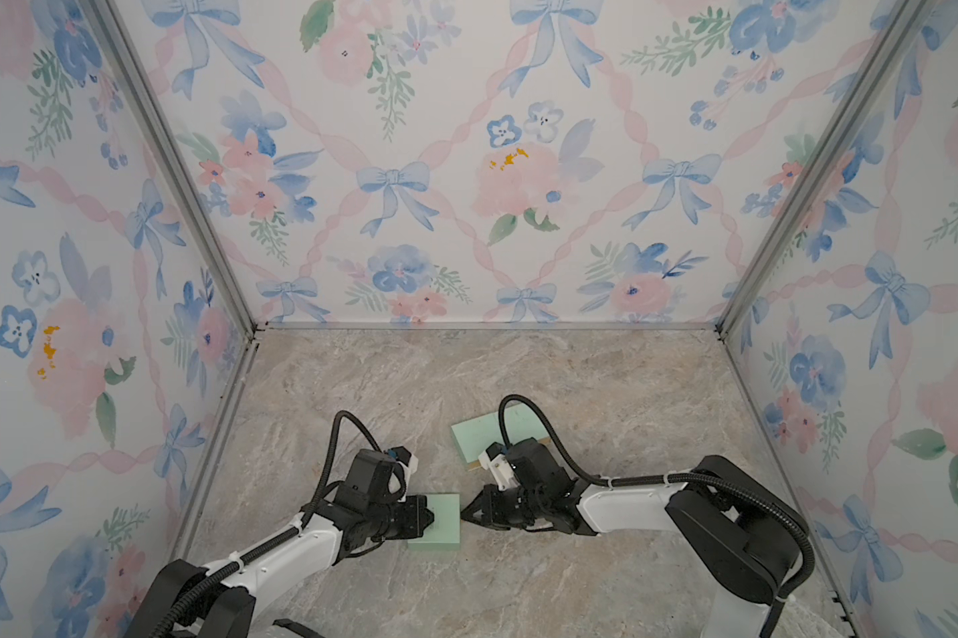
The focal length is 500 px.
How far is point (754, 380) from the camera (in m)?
1.186
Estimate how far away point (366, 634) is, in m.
0.804
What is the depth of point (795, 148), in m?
0.927
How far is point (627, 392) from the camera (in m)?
1.115
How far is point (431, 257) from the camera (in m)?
1.126
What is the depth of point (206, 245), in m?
1.048
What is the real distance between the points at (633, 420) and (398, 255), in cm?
62.9
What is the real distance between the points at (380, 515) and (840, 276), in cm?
92.5
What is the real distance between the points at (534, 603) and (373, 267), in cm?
77.6
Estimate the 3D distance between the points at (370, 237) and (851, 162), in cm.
91.0
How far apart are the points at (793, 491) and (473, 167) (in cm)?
91.5
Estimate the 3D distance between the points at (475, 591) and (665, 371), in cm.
66.0
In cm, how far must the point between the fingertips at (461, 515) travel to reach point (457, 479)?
9.0
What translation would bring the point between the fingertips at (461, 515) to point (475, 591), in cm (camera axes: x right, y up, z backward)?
2.5, -11.3, 5.4
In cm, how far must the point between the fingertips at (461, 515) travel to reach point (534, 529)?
14.7
